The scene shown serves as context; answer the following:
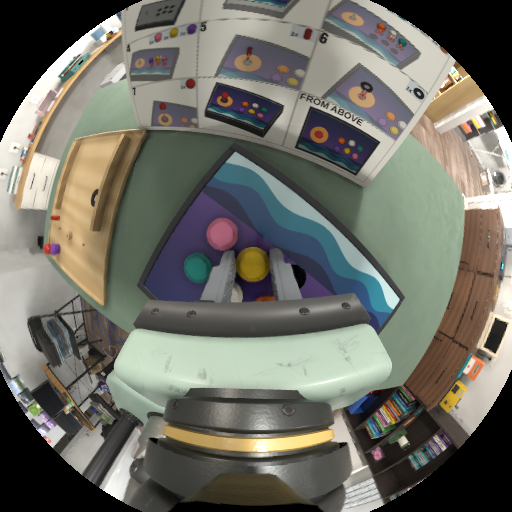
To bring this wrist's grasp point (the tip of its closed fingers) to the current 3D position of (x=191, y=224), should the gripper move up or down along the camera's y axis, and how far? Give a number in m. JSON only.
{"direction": "up", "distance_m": 0.037}

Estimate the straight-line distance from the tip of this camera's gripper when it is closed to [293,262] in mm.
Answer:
45

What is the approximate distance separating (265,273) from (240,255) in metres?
0.03

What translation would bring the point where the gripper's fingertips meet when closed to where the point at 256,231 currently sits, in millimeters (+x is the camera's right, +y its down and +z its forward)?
(4, -28, 10)

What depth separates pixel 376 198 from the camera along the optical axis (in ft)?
0.71

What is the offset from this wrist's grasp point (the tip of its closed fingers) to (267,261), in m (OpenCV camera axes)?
(0.014, 0.003, -0.003)

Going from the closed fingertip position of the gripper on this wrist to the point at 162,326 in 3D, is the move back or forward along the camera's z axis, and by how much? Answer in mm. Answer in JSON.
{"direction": "back", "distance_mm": 102}

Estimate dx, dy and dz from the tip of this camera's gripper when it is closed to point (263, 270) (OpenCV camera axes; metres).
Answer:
(0.010, 0.011, -0.006)

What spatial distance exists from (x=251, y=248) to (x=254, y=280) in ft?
0.10

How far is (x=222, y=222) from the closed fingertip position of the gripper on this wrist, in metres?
0.05

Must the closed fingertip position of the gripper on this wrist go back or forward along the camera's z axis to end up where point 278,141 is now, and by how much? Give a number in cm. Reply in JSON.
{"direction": "forward", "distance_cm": 3.3}

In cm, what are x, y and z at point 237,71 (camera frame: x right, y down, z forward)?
(-2.2, -21.8, 11.2)

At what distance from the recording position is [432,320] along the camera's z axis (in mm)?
240

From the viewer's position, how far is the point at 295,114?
153 mm

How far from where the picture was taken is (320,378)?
4.0 cm

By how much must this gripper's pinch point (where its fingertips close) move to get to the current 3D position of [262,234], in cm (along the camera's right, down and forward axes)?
(1.0, -2.5, 1.0)

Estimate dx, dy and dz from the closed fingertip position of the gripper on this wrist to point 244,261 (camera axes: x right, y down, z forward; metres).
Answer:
(-0.007, 0.002, -0.006)

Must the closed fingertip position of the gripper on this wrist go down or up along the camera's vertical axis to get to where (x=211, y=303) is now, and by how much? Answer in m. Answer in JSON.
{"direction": "down", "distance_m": 0.020}

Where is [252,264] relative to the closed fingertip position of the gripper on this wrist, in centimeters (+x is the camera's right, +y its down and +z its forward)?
(0.0, 0.5, -0.7)

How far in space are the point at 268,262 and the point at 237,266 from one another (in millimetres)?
30
